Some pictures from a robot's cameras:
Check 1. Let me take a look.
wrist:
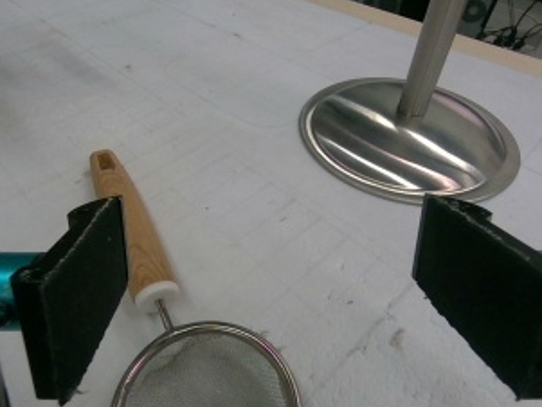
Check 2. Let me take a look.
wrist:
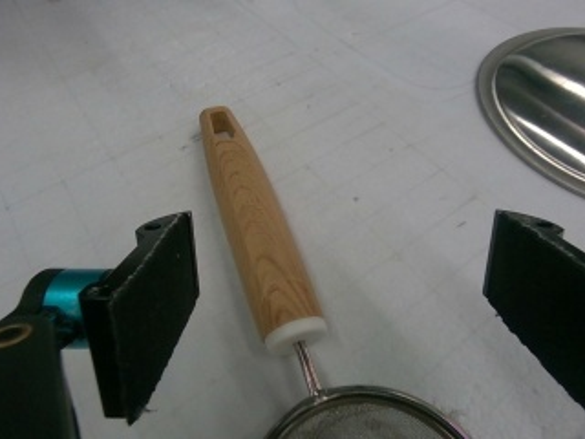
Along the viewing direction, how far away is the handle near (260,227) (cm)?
14.2 centimetres
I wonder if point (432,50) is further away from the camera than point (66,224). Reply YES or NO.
YES
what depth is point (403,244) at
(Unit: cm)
16.0 centimetres
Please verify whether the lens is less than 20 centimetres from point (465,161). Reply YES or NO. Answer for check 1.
NO
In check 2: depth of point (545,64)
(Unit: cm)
21.8 centimetres
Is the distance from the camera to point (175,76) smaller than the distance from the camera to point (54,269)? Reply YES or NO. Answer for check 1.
NO
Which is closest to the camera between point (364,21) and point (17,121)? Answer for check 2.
point (17,121)
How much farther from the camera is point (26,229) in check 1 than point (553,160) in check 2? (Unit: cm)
3.1 centimetres
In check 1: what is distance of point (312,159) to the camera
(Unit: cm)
26.6 centimetres
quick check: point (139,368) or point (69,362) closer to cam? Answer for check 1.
point (69,362)
